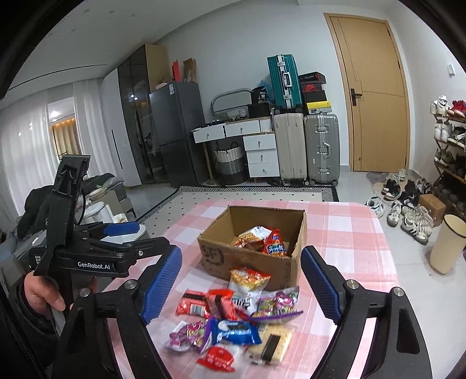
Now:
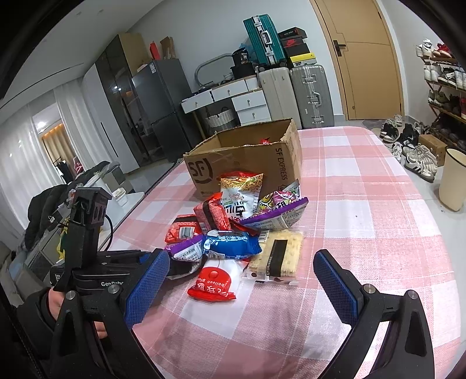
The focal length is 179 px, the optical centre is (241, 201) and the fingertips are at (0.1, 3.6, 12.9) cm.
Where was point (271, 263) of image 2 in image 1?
[265, 352]
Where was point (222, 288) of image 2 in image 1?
[226, 364]
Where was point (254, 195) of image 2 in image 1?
[259, 289]
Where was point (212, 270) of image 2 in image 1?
[219, 350]
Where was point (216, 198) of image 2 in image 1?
[228, 296]
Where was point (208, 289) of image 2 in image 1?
[216, 364]
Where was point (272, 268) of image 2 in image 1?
[265, 355]
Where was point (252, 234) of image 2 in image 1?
[253, 324]
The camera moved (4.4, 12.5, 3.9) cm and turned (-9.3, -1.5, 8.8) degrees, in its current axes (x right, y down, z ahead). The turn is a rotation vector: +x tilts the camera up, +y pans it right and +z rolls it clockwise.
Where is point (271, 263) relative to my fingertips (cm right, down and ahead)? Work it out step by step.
In image 1: (265, 352)
Lens distortion: too large to triangulate
Estimated depth ≈ 21.3 cm
Right of the camera ≈ 3.8 cm
Down from the camera ≈ 7.8 cm
From the fingertips = (right, down, depth) − fingertips = (3.8, 7.8, 21.3) − (0.1, 3.6, 12.9) = (3.7, 4.2, 8.4) cm
If I closed now, would that point be between the fingertips? no
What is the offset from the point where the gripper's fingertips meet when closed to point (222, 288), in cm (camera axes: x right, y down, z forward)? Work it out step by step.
In image 1: (226, 364)
Lens distortion: too large to triangulate
Estimated depth ≈ 20.1 cm
Right of the camera ≈ -2.3 cm
Down from the camera ≈ 10.6 cm
From the fingertips = (right, down, depth) − fingertips = (-2.3, 10.6, 20.1) − (0.1, 3.6, 12.9) = (-2.4, 7.0, 7.2) cm
If I closed now, would that point be between the fingertips? no
